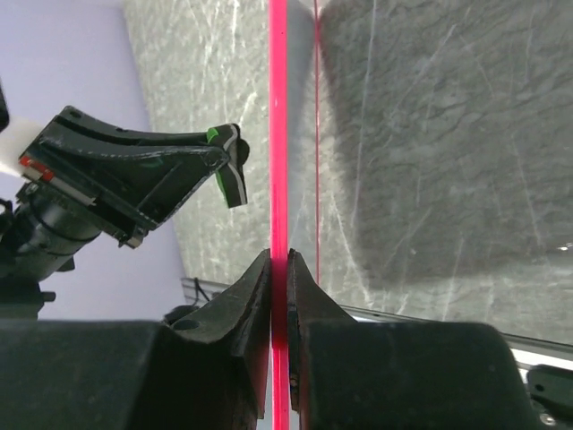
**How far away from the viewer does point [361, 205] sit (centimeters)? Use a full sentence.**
Along the camera's viewing axis, point [361, 205] is 40.1 centimeters out.

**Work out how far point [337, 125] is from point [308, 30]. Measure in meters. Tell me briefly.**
Straight-line distance, point [337, 125] to point [308, 30]: 0.115 meters.

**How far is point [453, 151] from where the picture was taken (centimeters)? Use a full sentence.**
Looking through the camera, point [453, 151] is about 30.7 centimeters away.

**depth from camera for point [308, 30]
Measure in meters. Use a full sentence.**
The range from the camera to point [308, 30] is 0.402 meters.

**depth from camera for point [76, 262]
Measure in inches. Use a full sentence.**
The camera is separated from point [76, 262] by 31.0 inches.

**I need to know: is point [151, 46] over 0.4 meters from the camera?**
yes

